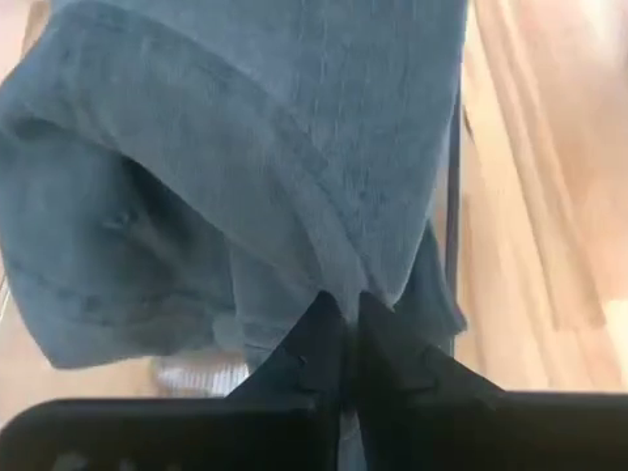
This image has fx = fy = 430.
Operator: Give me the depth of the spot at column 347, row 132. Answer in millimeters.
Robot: About 110 mm.
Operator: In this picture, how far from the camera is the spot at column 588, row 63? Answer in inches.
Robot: About 11.1 in.
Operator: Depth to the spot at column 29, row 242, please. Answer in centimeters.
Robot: About 11.7 cm.
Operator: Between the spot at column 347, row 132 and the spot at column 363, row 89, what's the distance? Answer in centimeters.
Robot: About 1.2 cm.
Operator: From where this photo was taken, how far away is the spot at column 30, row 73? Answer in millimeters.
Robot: About 101 mm.
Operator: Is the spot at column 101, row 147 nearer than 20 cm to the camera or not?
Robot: Yes.
